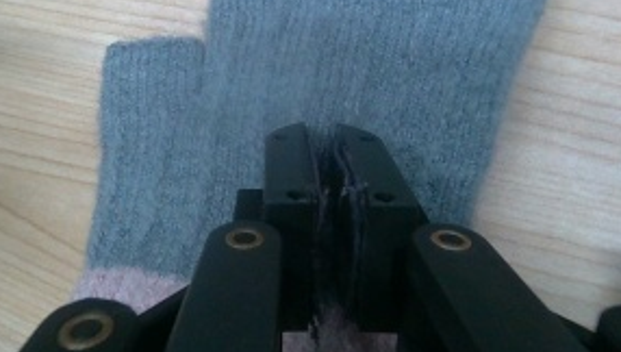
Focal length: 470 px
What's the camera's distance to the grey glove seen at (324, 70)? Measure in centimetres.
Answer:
10.5 cm
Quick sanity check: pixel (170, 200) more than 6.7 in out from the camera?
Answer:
no
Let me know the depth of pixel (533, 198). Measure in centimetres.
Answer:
11.3 cm
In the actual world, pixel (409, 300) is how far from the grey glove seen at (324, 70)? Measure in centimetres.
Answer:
5.3 cm
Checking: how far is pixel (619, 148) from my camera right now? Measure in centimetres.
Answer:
11.5 cm
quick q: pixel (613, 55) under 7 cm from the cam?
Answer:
no
